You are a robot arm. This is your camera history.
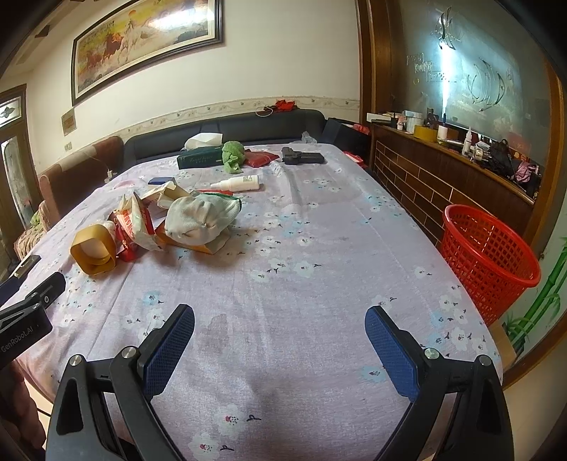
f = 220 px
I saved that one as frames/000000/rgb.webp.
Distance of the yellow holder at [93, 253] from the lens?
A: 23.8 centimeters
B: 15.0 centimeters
A
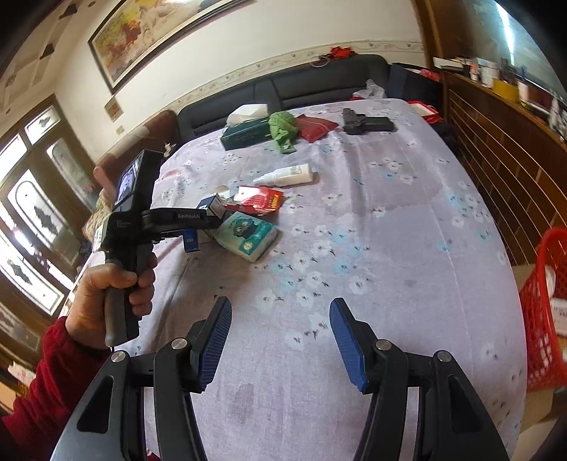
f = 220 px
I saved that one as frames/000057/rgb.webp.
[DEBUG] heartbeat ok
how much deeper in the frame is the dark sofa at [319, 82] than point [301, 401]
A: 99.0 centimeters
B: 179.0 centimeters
A
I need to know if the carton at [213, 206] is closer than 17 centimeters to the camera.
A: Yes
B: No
B
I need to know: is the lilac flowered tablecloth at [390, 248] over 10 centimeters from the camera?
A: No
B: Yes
B
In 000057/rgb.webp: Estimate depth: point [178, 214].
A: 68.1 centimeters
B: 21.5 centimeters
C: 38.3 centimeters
B
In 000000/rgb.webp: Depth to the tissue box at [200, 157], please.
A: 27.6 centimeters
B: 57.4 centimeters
B
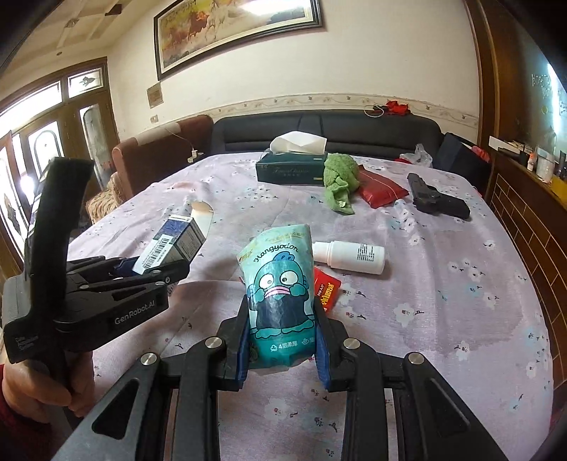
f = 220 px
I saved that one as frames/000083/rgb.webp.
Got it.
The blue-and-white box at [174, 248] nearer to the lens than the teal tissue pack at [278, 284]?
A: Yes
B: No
B
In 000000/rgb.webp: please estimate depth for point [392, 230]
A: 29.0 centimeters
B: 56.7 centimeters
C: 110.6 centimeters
A
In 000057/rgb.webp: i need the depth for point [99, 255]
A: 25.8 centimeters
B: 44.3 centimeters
B
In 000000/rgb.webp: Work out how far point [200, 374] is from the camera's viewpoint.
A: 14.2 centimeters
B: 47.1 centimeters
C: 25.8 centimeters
A
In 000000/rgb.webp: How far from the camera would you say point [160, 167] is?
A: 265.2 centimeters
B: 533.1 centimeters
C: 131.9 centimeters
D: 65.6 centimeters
D
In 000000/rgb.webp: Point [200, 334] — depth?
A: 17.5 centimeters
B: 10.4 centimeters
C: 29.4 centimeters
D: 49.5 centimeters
A
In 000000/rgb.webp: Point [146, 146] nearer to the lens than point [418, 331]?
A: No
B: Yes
A
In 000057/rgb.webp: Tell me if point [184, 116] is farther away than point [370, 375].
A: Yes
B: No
A
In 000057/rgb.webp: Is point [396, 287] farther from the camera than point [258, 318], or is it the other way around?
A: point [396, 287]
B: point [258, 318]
B
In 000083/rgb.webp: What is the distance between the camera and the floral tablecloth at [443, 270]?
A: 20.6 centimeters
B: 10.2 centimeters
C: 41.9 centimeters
A
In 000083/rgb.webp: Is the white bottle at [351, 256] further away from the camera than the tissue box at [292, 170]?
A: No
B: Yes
A
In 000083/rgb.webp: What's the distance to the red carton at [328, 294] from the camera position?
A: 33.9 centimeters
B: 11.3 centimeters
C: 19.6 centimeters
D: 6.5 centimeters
C
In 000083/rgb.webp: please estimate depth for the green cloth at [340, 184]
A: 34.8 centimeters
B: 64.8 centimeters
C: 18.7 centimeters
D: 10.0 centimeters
A
